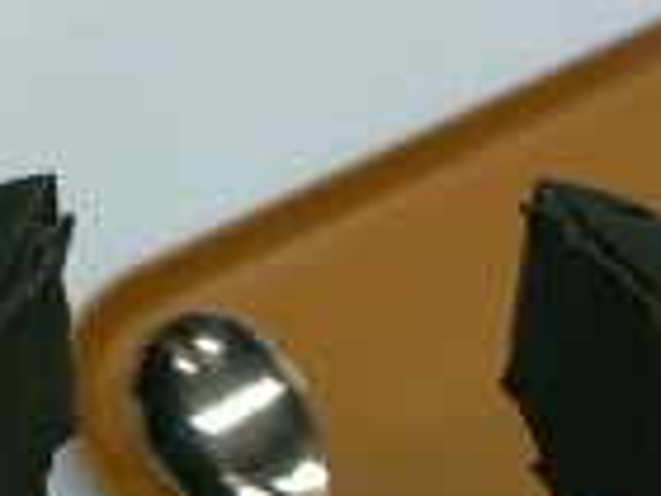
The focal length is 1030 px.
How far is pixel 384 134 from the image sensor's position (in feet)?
0.987

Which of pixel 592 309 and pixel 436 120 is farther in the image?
pixel 436 120

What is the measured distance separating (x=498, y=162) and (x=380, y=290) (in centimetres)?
5.7

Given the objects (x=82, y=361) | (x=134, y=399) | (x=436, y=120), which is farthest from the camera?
(x=436, y=120)

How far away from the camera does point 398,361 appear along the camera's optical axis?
0.245 m

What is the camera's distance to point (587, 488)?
0.096 m

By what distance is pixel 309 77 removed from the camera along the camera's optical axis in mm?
318

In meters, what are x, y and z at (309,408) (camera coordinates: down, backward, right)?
(0.034, -0.220, -0.005)

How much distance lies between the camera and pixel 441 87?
0.316m

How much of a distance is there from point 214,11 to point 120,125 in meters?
0.062

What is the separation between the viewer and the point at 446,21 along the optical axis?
0.337m

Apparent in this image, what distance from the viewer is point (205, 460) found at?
0.209 m

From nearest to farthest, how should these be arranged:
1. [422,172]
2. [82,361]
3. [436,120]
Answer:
[82,361], [422,172], [436,120]

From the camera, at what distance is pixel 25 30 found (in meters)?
0.333

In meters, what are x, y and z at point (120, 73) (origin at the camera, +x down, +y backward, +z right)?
(-0.056, -0.319, -0.067)

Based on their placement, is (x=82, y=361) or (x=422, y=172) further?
(x=422, y=172)

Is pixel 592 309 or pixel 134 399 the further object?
pixel 134 399

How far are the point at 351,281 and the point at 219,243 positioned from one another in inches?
1.36

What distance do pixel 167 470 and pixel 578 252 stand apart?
0.439 ft

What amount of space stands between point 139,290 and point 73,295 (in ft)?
0.080

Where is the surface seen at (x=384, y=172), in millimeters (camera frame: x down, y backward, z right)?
(-20, -276, 13)

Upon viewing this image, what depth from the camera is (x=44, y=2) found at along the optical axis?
0.344 metres
